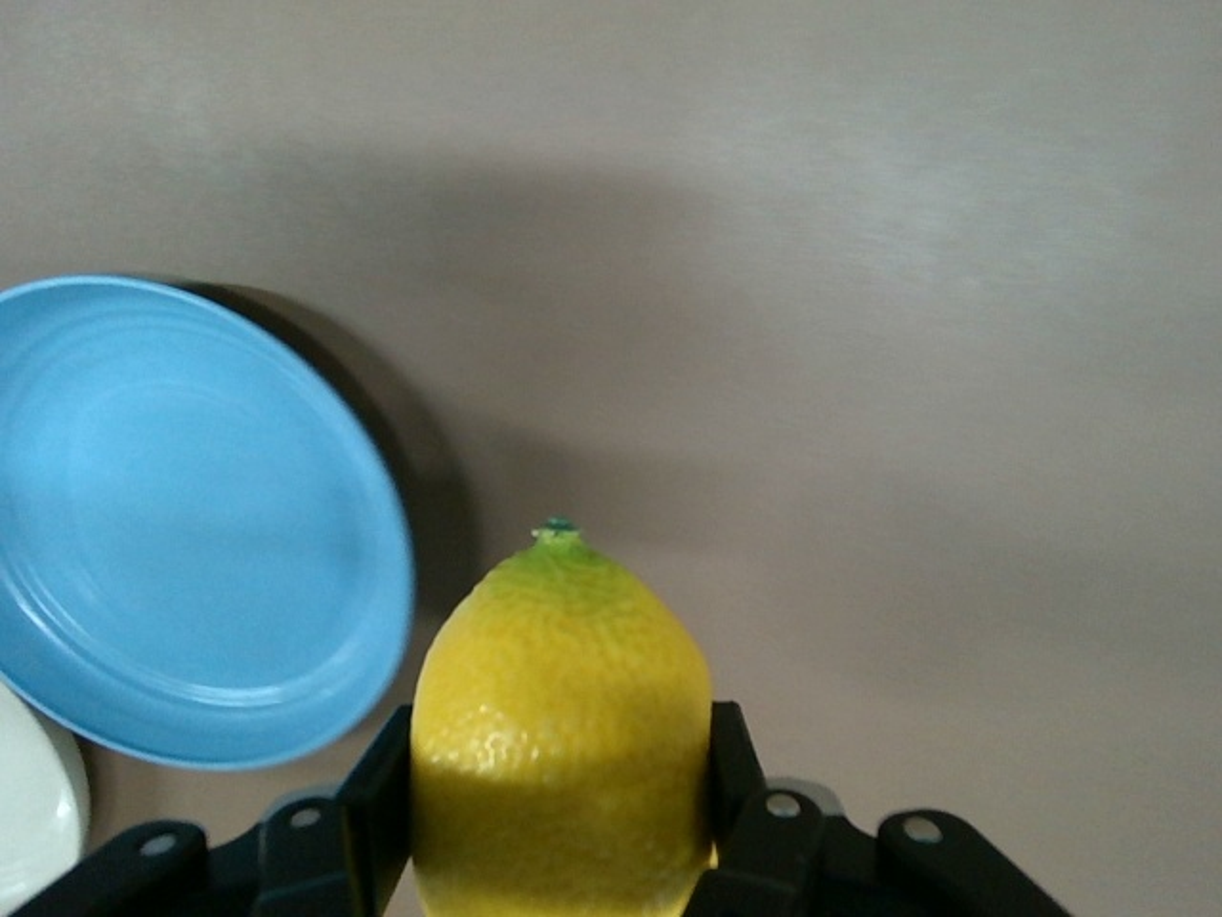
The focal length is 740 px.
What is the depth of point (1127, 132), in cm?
21.6
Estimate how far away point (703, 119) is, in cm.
22.7
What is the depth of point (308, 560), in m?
0.282
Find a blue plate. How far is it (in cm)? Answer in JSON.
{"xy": [210, 577], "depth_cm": 29.0}
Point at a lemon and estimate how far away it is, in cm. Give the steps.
Location: (566, 692)
Opposite edges: (413, 718), (709, 718)
Size in the image = 709 - 413 = 296 px
True size ~ 5.2 cm
Distance from the camera = focal length * true size / size in the image = 740 * 5.2 / 296 = 13.0 cm
